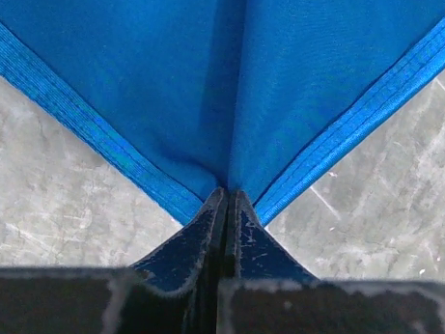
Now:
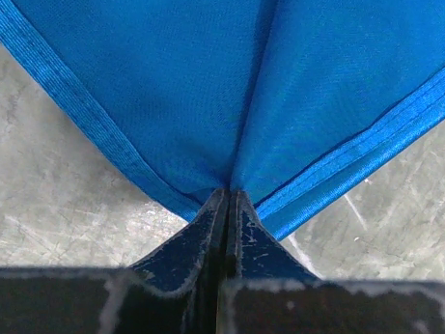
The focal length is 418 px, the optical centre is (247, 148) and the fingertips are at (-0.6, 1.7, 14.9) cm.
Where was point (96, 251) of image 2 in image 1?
[86, 250]
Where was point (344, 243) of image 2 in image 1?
[319, 234]
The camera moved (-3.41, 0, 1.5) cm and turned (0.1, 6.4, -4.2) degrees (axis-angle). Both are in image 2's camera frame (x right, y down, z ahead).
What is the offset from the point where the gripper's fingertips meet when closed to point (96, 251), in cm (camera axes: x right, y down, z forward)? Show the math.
In image 1: (86, 250)
Lens distortion: small
With the camera's turn undone = (86, 250) rotated by (-0.1, -6.4, 4.2) degrees = (22, 242)
Shift in x = 22 - 96 = -74 px
Pixels from centre = 22 - 247 = -225 px
Depth = (focal length * move right - pixels from centre * move ahead) / shift = (418 * (-3.41) - (-225) * 1.5) / (-74) = (-1425.38 - (-337.5)) / (-74) = -1087.88 / (-74) = 14.7 cm
Right of the camera = (x - centre x) * depth / focal length = (96 - 247) * 14.7 / 418 = -5.3 cm
Down from the camera = (y - centre y) * depth / focal length = (251 - 148) * 14.7 / 418 = 3.6 cm
From the fingertips = (right, down, depth) - fingertips = (-5.3, 3.6, 14.7) - (-0.6, 1.7, 14.9) = (-4.7, 1.9, -0.2) cm
Between the fingers? maybe
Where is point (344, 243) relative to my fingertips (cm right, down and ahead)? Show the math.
In image 1: (319, 234)
Lens distortion: small
With the camera's turn undone = (319, 234) rotated by (-0.1, -6.4, 4.2) degrees = (265, 237)
Shift in x = 265 - 344 = -79 px
Pixels from centre = 265 - 247 = 18 px
Depth = (focal length * move right - pixels from centre * move ahead) / shift = (418 * (-3.41) - 18 * 1.5) / (-79) = (-1425.38 - 27) / (-79) = -1452.38 / (-79) = 18.4 cm
Right of the camera = (x - centre x) * depth / focal length = (344 - 247) * 18.4 / 418 = 4.3 cm
Down from the camera = (y - centre y) * depth / focal length = (243 - 148) * 18.4 / 418 = 4.2 cm
From the fingertips = (right, down, depth) - fingertips = (4.3, 4.2, 18.4) - (-0.6, 1.7, 14.9) = (4.9, 2.5, 3.5) cm
Between the fingers? no
